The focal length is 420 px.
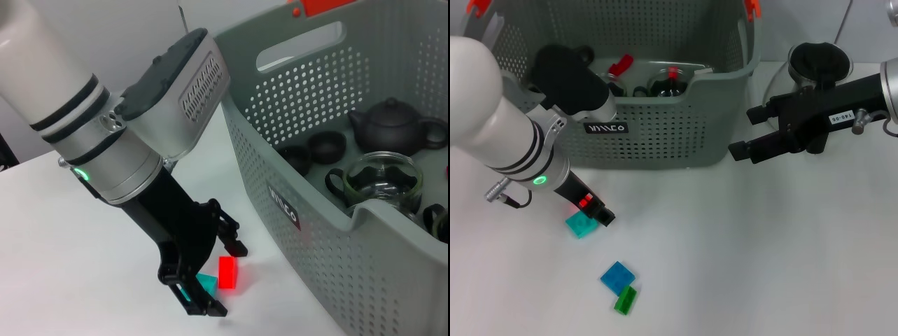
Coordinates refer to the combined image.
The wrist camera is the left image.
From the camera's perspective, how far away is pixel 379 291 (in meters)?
0.254

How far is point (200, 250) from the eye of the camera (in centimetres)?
34.3

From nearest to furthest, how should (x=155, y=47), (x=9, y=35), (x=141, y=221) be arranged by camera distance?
(x=9, y=35), (x=141, y=221), (x=155, y=47)

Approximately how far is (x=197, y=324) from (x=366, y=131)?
28.7 centimetres

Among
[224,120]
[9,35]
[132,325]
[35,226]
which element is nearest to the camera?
[9,35]

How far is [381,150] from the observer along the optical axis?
49.3 cm

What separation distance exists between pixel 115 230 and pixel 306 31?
0.323 m

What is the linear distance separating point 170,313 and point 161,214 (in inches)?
5.65

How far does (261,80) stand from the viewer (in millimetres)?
479

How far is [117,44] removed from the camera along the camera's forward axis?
754 millimetres

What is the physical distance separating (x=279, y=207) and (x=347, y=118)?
0.244m

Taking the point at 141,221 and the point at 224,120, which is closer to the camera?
the point at 141,221

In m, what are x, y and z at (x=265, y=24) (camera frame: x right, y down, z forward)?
(0.039, -0.154, 0.447)

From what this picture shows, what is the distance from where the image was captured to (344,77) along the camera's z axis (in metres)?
0.517

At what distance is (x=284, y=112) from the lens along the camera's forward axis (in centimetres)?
51.2

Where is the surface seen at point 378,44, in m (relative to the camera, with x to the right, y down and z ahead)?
(0.177, -0.148, 0.502)

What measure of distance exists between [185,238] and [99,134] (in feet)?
0.356

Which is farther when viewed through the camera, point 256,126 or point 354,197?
point 256,126

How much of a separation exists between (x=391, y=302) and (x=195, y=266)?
0.149 m

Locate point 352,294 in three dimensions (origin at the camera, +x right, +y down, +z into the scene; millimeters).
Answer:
(85, 86, 295)

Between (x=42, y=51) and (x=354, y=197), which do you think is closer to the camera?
(x=42, y=51)

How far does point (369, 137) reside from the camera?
49.6 centimetres

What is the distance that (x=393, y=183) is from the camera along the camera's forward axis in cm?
45.5
